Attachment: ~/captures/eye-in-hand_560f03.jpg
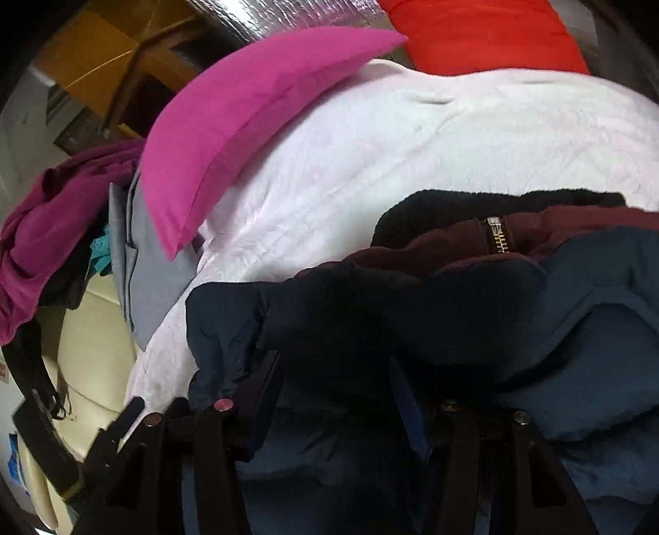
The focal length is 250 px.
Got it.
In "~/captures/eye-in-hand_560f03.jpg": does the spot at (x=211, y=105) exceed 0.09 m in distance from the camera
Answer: yes
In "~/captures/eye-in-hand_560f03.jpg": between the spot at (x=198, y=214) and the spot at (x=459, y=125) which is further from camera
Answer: spot at (x=198, y=214)
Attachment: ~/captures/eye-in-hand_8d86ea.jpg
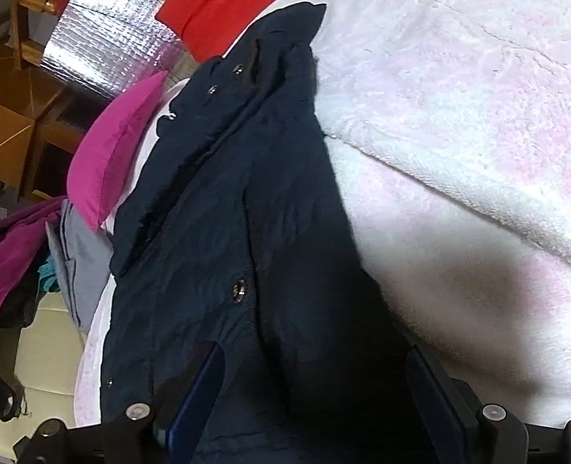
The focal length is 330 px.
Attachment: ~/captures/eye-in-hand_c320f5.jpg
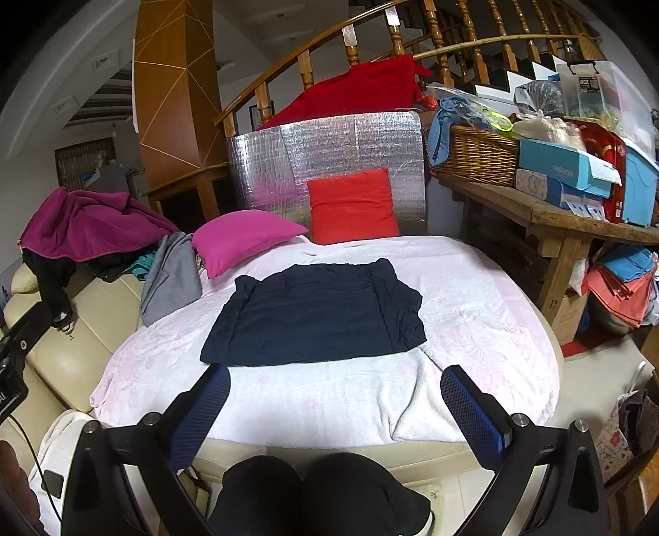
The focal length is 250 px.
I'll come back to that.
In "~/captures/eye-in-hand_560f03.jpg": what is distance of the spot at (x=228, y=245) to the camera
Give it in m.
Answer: 0.384
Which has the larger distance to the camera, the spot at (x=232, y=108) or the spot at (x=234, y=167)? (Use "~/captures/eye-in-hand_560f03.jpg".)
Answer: spot at (x=234, y=167)
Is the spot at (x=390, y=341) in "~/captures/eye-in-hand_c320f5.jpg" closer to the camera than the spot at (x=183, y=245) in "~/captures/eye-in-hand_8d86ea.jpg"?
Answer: no
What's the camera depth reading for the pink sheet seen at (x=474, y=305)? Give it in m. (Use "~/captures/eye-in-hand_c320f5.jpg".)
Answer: 0.582
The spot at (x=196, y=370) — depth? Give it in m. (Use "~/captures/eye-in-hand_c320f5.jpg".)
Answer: 0.508
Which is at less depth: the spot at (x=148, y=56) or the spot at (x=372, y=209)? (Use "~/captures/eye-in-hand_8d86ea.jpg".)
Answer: spot at (x=372, y=209)
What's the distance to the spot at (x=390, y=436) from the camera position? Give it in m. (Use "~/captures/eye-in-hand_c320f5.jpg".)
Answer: 0.362
